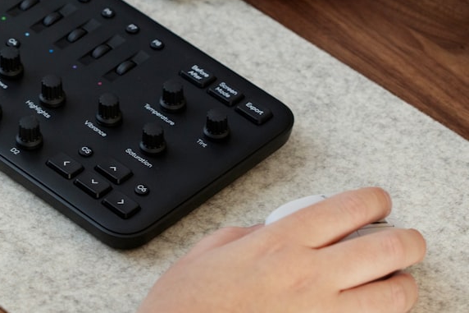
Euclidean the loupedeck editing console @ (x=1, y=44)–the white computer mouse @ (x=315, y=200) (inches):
7.7
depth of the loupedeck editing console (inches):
37.2
